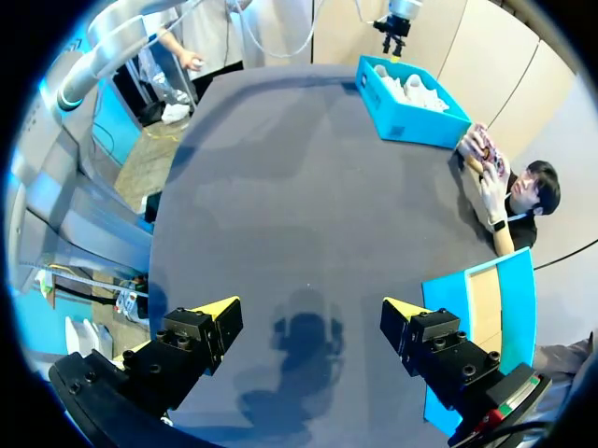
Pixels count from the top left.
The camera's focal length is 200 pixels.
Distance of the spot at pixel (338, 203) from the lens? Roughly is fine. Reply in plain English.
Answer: It's about 0.43 m away.
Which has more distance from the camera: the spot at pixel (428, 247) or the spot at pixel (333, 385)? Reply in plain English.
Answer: Looks like the spot at pixel (428, 247).
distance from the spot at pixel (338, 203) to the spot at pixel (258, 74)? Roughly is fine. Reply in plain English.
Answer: Roughly 0.75 m.
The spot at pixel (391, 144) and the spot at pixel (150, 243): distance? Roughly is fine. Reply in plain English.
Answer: About 1.00 m apart.
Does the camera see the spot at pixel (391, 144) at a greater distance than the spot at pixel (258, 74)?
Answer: no
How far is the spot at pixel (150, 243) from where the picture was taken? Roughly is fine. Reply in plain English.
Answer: The camera is 0.65 m from the spot at pixel (150, 243).
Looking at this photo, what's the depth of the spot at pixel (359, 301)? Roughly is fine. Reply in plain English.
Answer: It's about 0.36 m away.
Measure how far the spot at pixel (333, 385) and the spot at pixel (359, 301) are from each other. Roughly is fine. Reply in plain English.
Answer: About 0.18 m, straight-line.
